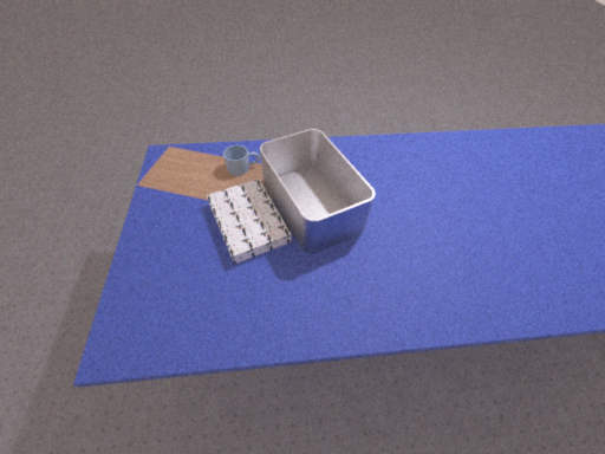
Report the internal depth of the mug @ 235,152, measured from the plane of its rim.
6.6cm
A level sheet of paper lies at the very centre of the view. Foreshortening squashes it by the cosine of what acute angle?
38 degrees
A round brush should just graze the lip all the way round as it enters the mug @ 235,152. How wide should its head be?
7.6cm
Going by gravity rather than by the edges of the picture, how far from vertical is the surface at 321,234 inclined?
0 degrees
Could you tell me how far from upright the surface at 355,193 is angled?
0 degrees
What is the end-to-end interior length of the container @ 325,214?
33.0cm
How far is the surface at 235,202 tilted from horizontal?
0 degrees
